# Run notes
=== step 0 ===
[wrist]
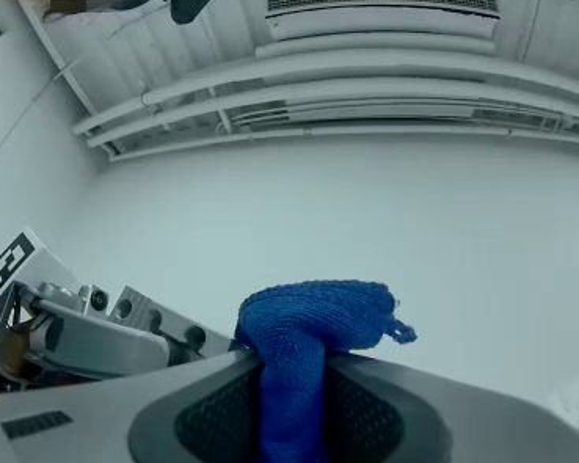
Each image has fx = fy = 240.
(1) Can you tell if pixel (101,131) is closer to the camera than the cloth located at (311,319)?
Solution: No
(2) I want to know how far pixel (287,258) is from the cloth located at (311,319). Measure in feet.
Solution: 3.3 ft
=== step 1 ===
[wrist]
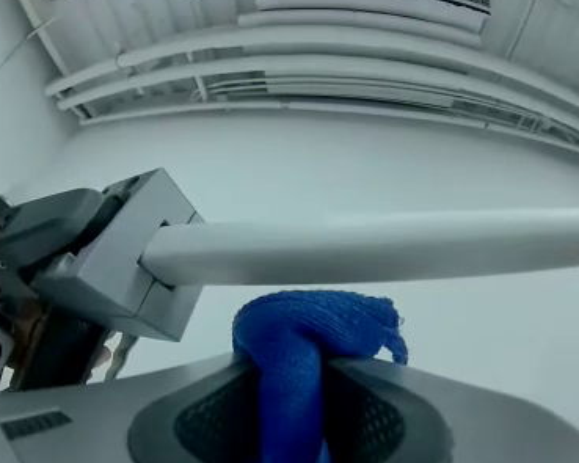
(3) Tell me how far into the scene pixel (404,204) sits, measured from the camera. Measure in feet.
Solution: 3.6 ft
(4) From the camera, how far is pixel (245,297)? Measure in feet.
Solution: 3.1 ft
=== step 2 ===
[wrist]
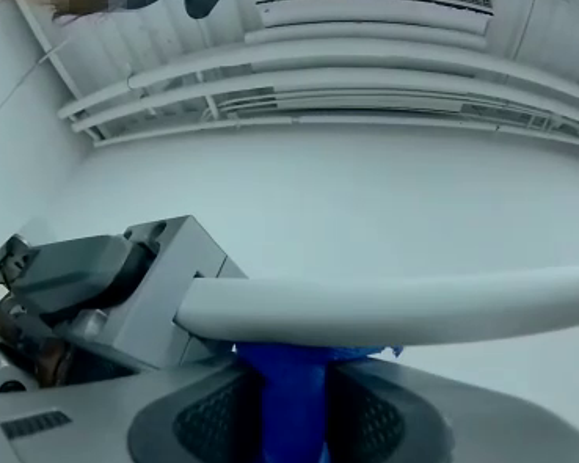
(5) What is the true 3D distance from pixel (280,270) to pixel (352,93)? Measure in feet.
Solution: 3.9 ft
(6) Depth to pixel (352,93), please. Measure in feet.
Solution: 4.4 ft
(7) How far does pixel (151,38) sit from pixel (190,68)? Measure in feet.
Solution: 2.0 ft
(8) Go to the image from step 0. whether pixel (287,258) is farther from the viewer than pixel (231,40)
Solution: No
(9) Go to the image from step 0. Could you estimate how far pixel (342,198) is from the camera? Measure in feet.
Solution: 4.0 ft
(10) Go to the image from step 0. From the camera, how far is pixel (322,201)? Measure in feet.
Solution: 4.0 ft
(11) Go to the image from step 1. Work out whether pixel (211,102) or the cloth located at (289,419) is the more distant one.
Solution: Pixel (211,102)
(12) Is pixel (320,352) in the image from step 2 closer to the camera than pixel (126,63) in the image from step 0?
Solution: Yes
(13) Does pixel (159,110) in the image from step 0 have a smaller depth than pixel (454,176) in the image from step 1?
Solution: No
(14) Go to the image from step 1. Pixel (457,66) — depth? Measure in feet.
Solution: 3.5 ft
